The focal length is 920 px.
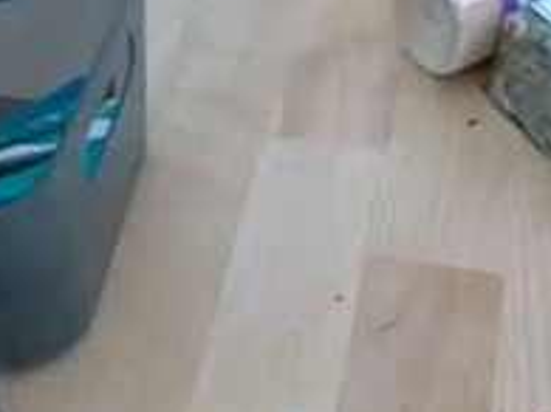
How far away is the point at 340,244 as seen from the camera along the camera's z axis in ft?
1.066

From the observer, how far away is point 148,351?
29.7cm

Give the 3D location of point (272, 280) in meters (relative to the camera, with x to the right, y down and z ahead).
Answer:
(-0.001, 0.026, 0.315)

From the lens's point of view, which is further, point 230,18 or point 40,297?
point 230,18

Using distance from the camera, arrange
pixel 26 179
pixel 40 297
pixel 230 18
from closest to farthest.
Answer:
pixel 40 297, pixel 26 179, pixel 230 18

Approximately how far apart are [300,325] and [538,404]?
80 millimetres

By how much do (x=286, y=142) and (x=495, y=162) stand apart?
79mm

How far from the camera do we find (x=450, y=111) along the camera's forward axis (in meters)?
0.366

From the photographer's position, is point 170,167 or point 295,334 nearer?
point 295,334

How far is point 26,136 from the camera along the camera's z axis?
1.102 ft

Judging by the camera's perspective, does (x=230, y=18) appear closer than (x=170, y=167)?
No

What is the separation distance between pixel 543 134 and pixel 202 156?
12.8cm

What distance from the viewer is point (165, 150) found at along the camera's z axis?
1.168 feet

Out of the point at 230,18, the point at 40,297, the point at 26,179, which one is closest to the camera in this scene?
the point at 40,297

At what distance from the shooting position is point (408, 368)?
29.1 cm

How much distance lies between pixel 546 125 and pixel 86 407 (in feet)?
0.637

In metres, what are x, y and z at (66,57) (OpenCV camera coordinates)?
(-0.082, -0.057, 0.367)

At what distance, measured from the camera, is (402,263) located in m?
0.319

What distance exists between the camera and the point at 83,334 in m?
0.302

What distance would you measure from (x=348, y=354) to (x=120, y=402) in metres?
0.075

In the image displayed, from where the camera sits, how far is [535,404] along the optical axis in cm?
28.2

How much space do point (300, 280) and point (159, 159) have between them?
7.8cm

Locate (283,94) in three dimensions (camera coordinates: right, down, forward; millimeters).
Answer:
(3, -43, 375)
